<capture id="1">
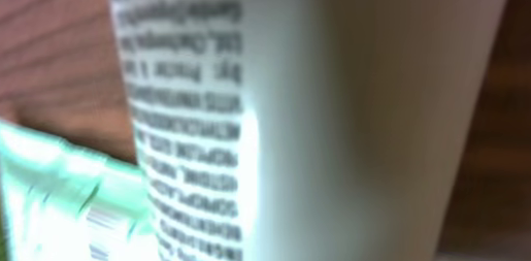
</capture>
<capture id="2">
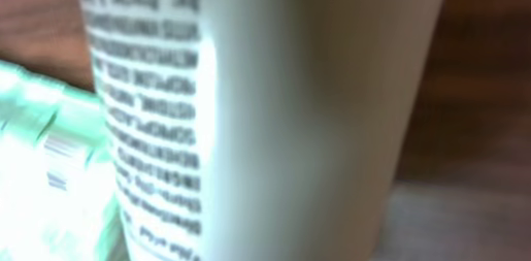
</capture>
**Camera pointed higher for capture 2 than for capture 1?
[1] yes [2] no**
2

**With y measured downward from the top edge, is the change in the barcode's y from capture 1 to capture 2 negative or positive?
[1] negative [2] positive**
1

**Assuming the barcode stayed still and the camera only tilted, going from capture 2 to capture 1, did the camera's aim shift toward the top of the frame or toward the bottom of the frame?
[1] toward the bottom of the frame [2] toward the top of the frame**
2

